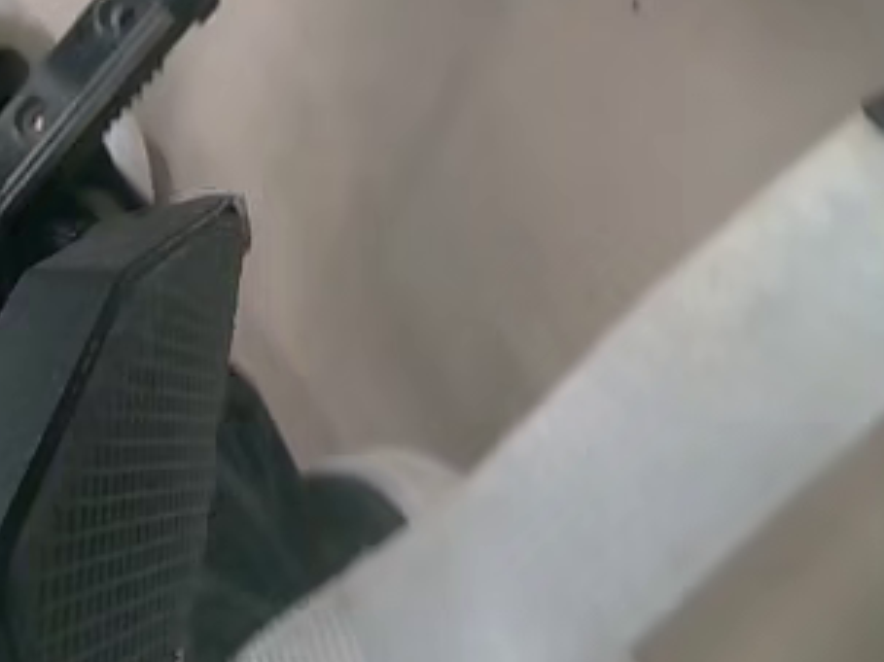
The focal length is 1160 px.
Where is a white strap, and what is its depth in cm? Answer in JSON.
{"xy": [809, 319], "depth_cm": 11.5}
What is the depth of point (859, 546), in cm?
11.2
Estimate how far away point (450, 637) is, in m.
0.126
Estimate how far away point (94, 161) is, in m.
0.192
